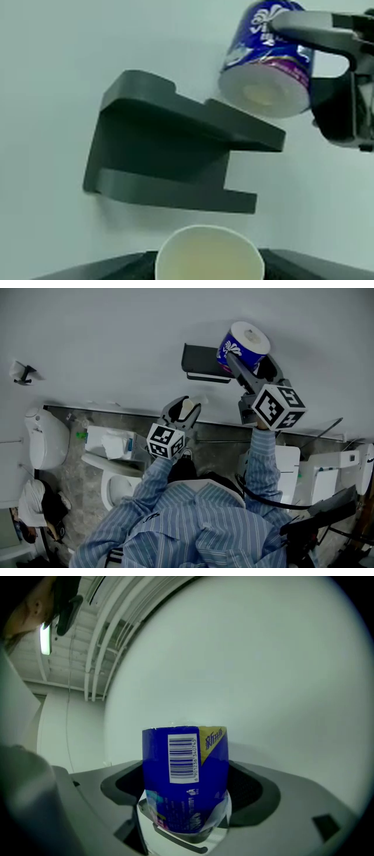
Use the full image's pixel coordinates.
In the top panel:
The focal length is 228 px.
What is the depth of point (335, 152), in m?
0.480
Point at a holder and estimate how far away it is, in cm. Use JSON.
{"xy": [169, 140], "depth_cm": 25.3}
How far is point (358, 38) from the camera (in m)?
0.176
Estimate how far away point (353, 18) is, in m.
0.181
